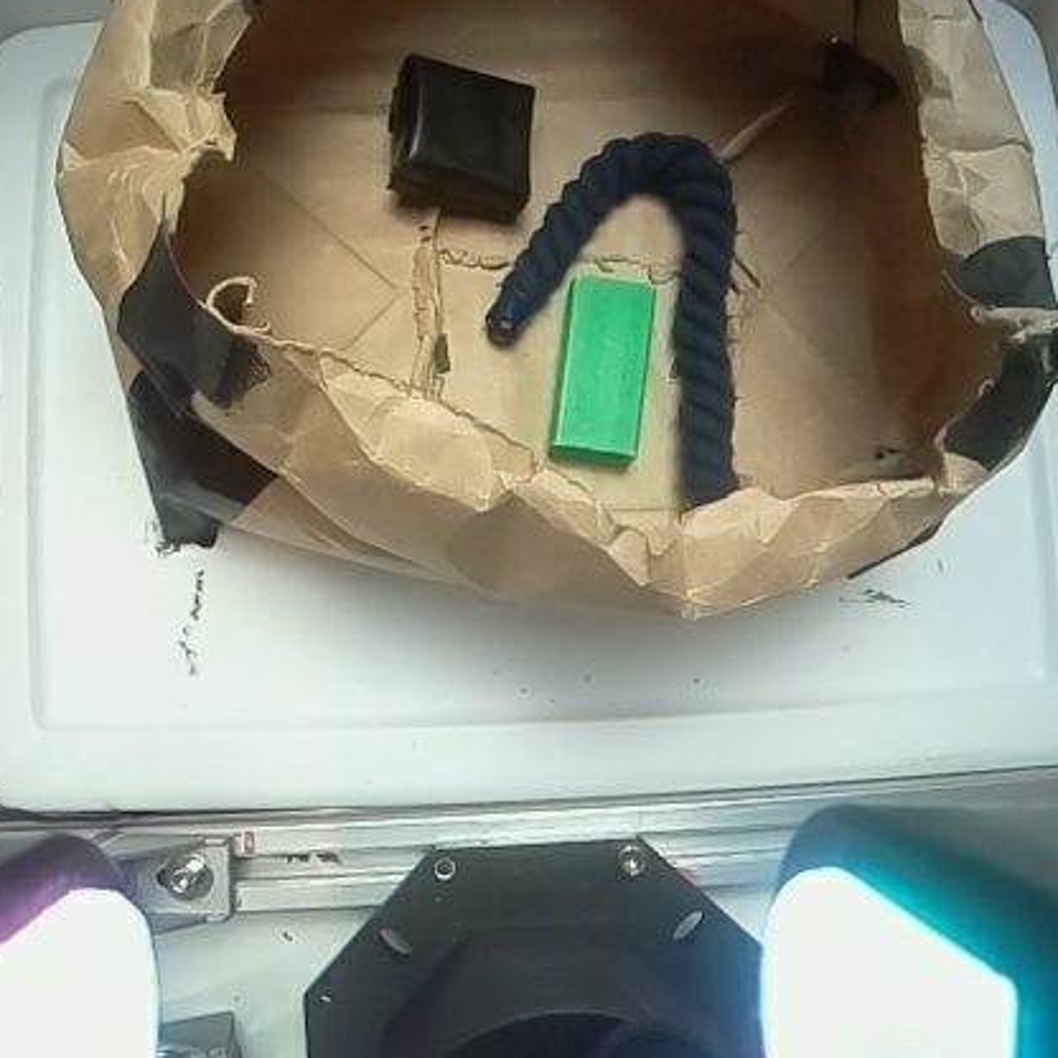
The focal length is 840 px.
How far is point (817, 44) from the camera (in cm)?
28.1
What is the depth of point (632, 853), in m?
0.262
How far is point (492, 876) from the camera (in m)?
0.258
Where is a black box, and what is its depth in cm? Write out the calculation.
Position in the image: (466, 138)
Edge pixels: (389, 123), (530, 158)
Size in the image = √((530 − 389)² + (158 − 123)²) = 145 px
Physical size ≈ 4.8 cm
Distance = focal length × physical size / size in the image = 840 × 4.8 / 145 = 27.8 cm
